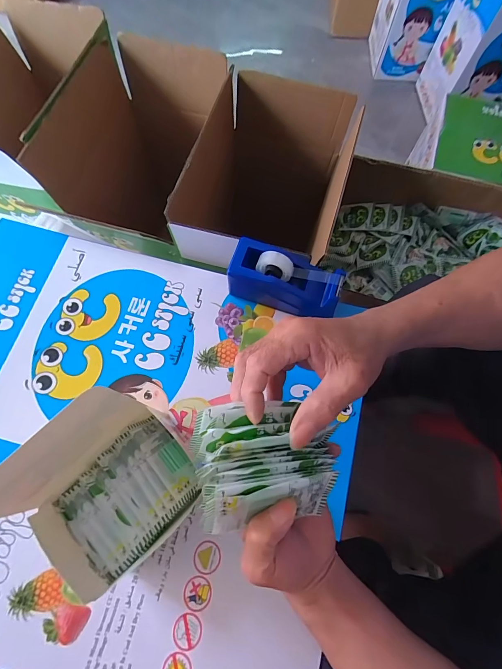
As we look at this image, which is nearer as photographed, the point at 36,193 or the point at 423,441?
the point at 36,193

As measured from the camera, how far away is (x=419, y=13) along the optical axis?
1.310 meters

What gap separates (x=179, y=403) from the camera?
0.429 m

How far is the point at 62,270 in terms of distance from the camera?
48.5 cm

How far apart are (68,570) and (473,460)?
89.8cm

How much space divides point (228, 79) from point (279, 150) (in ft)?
0.566

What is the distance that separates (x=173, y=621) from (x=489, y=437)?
501 mm

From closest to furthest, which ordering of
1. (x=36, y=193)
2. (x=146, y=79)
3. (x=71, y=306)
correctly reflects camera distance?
(x=71, y=306)
(x=36, y=193)
(x=146, y=79)

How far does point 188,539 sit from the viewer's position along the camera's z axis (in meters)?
0.380

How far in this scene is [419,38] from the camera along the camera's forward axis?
139.6 centimetres

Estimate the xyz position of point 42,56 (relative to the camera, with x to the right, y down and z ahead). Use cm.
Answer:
(-44.9, -59.8, 69.7)

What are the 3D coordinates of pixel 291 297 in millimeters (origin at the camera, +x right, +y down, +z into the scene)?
(53, -49, 431)

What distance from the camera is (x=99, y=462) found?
36.3 centimetres

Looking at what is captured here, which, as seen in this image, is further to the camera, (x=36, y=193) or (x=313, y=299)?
(x=36, y=193)

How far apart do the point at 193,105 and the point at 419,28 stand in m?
1.329

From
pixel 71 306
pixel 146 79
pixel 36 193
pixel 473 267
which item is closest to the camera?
pixel 473 267

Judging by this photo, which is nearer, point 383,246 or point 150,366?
point 150,366

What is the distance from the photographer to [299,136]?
2.134ft

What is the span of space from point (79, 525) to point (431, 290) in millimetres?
439

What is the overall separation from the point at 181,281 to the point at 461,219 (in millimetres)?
641

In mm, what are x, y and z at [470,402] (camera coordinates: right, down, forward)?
(346, 108, 514)

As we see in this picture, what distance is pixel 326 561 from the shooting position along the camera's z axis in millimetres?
288

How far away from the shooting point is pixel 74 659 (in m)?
0.348
